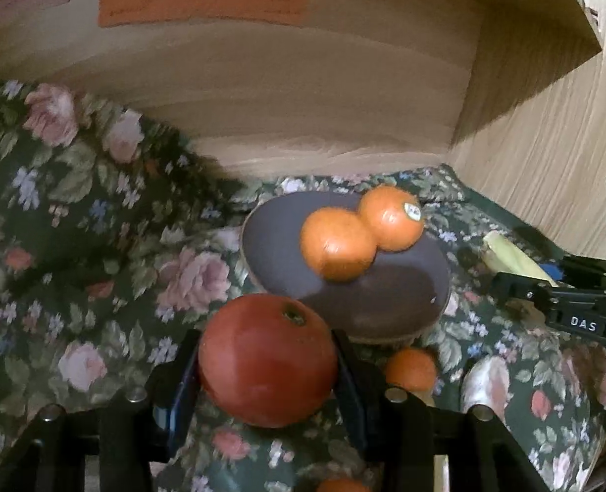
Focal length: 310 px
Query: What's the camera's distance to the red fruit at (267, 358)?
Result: 0.084 m
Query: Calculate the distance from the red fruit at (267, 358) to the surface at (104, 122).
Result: 0.209 m
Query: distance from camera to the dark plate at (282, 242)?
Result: 0.272 m
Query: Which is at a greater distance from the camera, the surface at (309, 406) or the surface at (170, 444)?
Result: the surface at (309, 406)
